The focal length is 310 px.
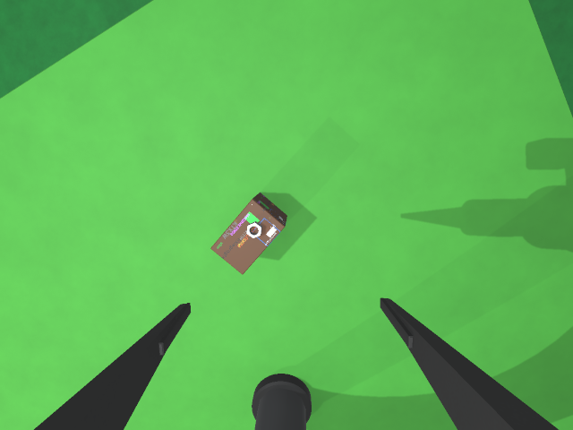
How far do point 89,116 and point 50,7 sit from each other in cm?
93.0

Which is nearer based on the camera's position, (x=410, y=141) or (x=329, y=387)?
(x=410, y=141)

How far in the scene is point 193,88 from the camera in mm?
410

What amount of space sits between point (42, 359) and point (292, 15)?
621 mm

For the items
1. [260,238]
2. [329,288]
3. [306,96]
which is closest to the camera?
[260,238]

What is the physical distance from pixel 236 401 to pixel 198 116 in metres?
0.430

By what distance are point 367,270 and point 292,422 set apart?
0.220m

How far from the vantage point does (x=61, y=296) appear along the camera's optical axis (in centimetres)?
46.8

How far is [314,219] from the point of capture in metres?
0.434

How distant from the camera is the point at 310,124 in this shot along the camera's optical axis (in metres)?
0.412

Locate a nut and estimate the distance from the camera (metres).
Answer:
[254,234], 0.359 metres

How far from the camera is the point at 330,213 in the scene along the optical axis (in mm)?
432

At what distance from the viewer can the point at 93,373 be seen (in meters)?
0.489

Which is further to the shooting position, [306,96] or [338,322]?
[338,322]

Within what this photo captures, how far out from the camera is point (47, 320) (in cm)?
47.6

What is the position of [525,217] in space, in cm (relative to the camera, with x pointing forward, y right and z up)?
(42.2, 32.2, -0.3)

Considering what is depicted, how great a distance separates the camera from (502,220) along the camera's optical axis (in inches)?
16.71

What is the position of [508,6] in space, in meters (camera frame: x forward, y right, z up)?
(0.379, 0.269, 0.252)
